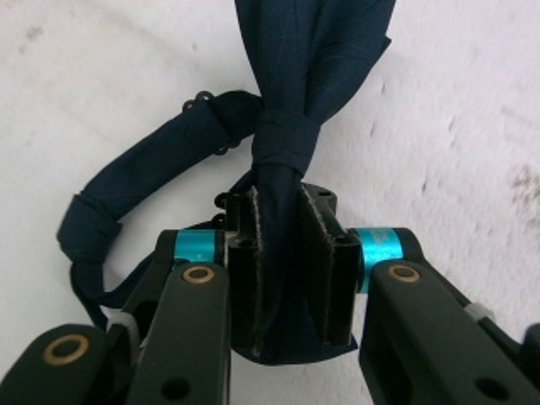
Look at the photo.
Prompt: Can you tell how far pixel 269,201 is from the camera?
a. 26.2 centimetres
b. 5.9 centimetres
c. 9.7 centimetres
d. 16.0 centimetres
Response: c

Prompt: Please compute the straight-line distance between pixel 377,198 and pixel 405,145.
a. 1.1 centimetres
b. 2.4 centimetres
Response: b

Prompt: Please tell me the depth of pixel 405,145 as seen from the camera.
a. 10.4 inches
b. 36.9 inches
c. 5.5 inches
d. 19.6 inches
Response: c

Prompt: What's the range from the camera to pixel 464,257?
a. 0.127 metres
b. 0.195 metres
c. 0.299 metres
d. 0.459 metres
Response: a

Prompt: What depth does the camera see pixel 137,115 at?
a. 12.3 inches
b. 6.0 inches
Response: b

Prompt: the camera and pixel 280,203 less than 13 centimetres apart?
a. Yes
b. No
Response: a

